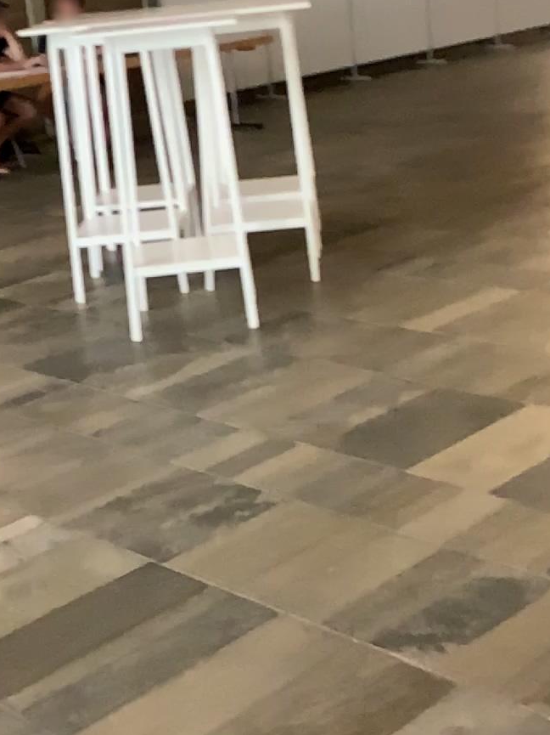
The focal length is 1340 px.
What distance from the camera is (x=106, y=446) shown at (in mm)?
4089

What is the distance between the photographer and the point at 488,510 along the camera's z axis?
11.1ft

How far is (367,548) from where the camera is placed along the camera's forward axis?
10.7ft

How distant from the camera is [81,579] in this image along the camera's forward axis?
3.28 m

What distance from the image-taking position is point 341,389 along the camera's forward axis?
4.35 metres

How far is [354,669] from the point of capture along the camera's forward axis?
2753 mm

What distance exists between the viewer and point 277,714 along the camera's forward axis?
2.63 metres

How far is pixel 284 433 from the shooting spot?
4042 mm
